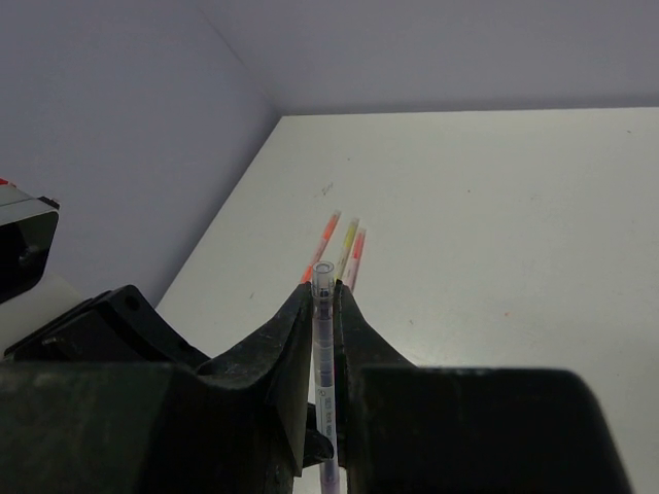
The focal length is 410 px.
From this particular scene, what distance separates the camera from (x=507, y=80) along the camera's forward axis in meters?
0.550

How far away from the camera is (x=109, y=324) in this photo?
7.22 inches

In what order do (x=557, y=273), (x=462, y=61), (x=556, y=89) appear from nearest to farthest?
(x=557, y=273) < (x=556, y=89) < (x=462, y=61)

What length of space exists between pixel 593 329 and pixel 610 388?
0.179ft

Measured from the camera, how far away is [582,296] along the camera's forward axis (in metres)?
0.402

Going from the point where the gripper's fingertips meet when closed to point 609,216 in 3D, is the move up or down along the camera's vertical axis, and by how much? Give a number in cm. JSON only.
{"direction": "up", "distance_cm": 4.9}

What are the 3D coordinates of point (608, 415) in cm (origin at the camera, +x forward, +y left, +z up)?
(34.4, -23.2, -14.7)

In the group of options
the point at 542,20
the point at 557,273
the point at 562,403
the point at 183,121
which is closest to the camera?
the point at 562,403

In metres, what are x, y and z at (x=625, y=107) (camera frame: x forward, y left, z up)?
(0.496, -0.357, 0.170)

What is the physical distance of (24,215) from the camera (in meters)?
0.157

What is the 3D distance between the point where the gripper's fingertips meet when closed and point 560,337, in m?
0.339

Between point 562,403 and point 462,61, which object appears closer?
point 562,403

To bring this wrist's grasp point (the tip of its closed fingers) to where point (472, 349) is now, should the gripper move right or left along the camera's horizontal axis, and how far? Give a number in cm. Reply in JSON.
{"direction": "right", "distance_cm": 14.9}

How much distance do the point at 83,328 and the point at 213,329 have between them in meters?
0.499

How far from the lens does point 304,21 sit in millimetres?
640

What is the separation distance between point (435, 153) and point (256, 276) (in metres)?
0.341

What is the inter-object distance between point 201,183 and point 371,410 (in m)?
0.841

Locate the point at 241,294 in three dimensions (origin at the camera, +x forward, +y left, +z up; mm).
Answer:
(660, 157, -81)

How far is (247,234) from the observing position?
735mm

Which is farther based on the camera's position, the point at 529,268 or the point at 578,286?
the point at 529,268

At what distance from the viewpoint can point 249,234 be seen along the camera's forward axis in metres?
0.733

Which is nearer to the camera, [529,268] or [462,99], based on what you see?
[529,268]

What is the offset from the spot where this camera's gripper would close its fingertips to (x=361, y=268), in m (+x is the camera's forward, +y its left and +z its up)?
(0.414, -0.039, -0.014)

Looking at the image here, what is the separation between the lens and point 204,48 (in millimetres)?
767

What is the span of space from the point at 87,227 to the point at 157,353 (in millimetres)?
599

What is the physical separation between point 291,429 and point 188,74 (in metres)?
0.817

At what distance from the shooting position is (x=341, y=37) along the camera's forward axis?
0.633 m
